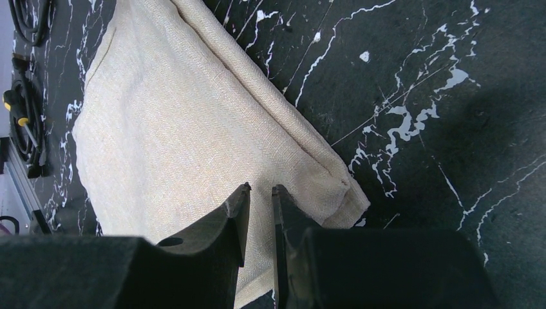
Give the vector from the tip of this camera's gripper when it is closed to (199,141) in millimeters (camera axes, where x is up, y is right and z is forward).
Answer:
(28, -41, 34)

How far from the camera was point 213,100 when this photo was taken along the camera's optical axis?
0.551 feet

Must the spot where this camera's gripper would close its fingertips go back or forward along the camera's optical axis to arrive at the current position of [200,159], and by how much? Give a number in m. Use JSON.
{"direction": "forward", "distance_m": 0.035}

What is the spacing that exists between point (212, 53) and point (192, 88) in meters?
0.028

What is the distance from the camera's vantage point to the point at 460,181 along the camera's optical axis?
0.106 m

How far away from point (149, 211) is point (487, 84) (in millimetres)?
231

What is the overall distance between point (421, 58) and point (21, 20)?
0.514 metres

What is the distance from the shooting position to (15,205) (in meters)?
0.546

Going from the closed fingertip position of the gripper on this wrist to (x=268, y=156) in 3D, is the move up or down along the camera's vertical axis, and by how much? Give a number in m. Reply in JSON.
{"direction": "up", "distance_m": 0.018}

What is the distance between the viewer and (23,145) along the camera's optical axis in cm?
46.3

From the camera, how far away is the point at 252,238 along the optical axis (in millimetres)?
160

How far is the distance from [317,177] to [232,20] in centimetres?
10.7

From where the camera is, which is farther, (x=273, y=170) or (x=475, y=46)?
(x=273, y=170)

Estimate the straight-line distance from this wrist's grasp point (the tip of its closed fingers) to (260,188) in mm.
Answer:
6

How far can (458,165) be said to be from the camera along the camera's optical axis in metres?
0.106

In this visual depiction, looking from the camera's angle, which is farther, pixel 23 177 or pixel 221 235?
pixel 23 177

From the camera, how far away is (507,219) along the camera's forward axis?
9.8 cm

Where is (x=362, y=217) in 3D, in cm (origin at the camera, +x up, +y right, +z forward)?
(-2.8, 4.1, 13.0)

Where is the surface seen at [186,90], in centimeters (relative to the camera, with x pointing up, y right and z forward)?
(4.4, -5.8, 18.5)

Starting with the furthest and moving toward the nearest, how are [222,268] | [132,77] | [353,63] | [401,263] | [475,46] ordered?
[132,77] > [353,63] > [475,46] > [222,268] > [401,263]

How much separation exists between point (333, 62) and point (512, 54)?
6.6 centimetres

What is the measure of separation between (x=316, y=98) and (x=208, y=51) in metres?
0.073

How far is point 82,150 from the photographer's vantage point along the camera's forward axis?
0.295 metres

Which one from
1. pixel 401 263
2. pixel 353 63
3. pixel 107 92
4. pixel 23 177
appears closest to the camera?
pixel 401 263

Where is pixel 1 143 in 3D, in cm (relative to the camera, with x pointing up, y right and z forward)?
(2.6, -53.0, 53.8)

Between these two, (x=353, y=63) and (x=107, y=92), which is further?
(x=107, y=92)

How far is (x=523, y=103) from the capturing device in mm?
93
